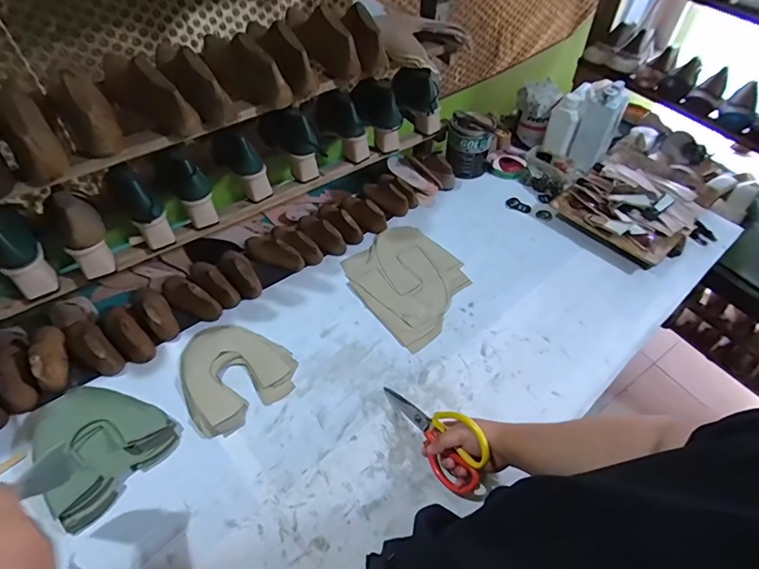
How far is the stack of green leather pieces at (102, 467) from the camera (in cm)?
65.4
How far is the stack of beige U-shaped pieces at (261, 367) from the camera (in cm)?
75.3
